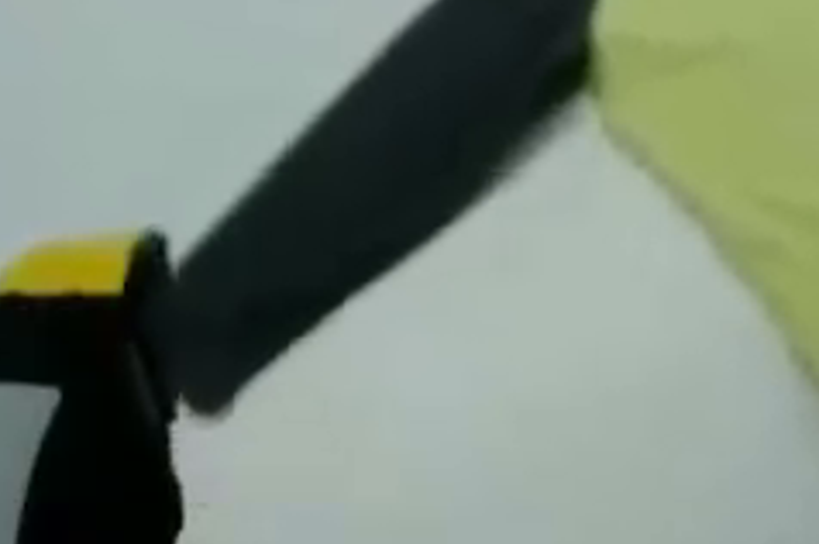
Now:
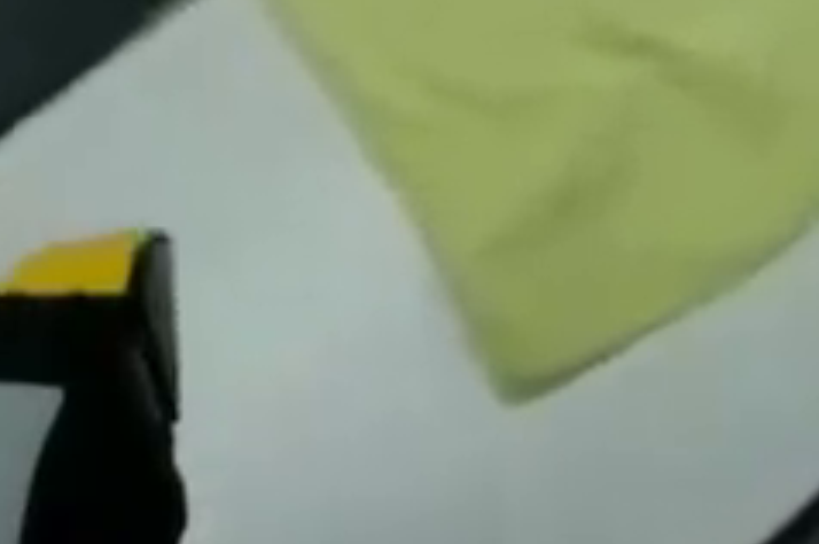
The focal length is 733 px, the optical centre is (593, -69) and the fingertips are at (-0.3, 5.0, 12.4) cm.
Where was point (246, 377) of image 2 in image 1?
[630, 464]
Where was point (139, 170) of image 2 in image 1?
[520, 306]
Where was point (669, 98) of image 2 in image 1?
out of view
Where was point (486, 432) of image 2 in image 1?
out of view
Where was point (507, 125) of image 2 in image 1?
out of view
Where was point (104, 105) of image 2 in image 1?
[472, 250]
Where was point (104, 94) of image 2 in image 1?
[471, 240]
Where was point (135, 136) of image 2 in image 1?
[505, 274]
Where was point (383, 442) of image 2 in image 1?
[753, 498]
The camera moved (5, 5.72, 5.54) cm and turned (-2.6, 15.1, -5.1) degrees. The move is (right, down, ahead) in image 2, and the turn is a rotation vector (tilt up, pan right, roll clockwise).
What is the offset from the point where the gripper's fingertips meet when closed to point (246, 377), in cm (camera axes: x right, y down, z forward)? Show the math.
In image 1: (630, 464)
Lens distortion: too large to triangulate
Depth ~ 18.2 cm
Right of the camera ~ -11.1 cm
Down from the camera ~ 14.2 cm
Offset = (right, down, depth) - fingertips = (-11.1, 14.2, 18.2) - (-0.3, 5.0, 12.4) = (-10.8, 9.2, 5.8) cm
Between the fingers? no
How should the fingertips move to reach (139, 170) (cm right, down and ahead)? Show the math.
In image 1: (520, 306)
Lens distortion: too large to triangulate
Depth ~ 22.9 cm
Right of the camera ~ -17.3 cm
Down from the camera ~ 9.1 cm
Offset = (right, down, depth) - fingertips = (-17.3, 9.1, 22.9) - (-0.3, 5.0, 12.4) = (-17.0, 4.1, 10.5) cm
Between the fingers? no
